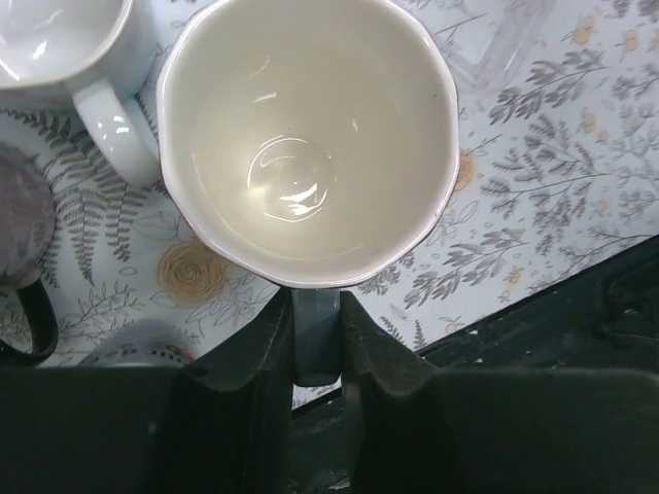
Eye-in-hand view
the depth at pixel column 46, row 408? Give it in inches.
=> 1.3 inches
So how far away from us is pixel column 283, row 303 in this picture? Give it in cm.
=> 12.5 centimeters
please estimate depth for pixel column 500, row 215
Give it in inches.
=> 11.7 inches
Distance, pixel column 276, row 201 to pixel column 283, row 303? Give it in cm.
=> 3.6 centimeters
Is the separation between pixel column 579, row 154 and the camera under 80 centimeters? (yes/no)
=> yes
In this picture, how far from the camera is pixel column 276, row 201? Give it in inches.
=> 5.4 inches
